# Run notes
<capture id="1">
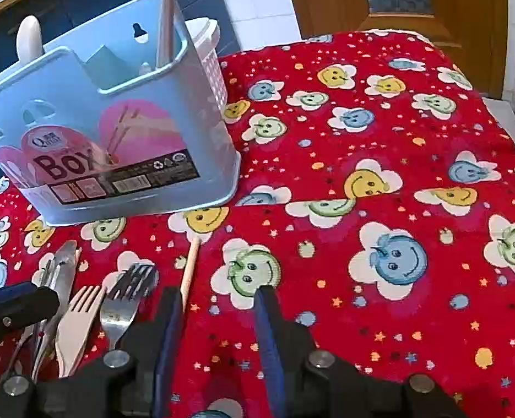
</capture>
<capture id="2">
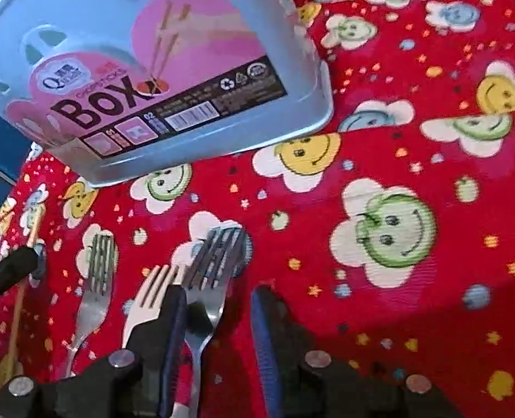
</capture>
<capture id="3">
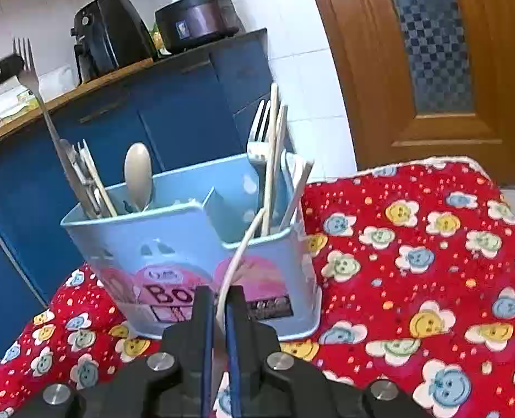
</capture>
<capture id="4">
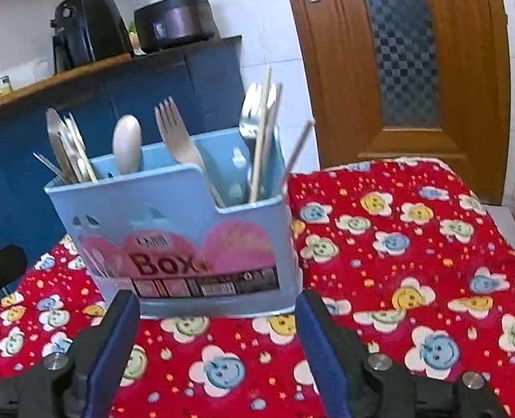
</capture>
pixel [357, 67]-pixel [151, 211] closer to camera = pixel [151, 211]
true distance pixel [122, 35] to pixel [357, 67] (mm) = 887
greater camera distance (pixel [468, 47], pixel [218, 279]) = pixel [468, 47]
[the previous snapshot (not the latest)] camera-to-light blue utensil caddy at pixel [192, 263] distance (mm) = 233
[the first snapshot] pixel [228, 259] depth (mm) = 183
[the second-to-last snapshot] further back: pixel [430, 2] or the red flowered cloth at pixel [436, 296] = pixel [430, 2]
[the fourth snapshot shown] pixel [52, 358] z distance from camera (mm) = 69
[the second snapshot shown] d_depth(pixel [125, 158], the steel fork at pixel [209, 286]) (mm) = 64
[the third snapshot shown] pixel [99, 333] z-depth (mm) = 307
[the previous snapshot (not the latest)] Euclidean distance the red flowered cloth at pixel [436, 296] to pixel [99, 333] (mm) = 324
